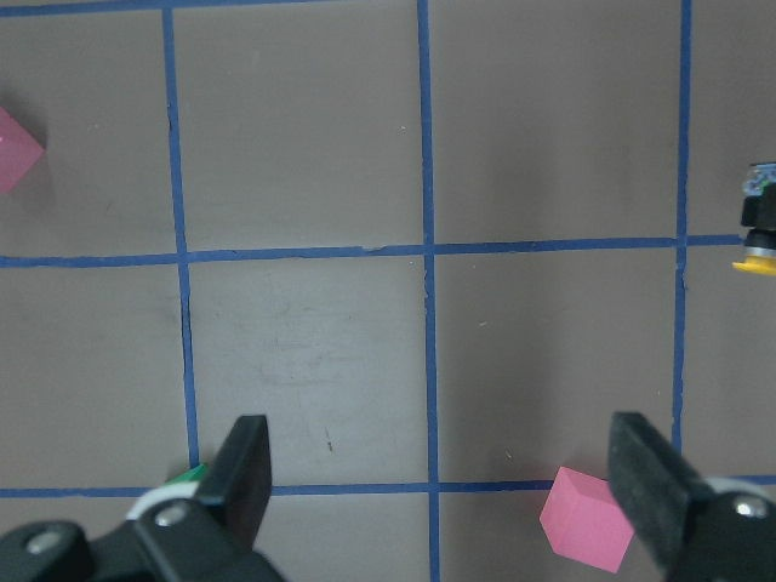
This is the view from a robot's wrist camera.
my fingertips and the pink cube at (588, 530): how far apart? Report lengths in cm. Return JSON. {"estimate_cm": 42}
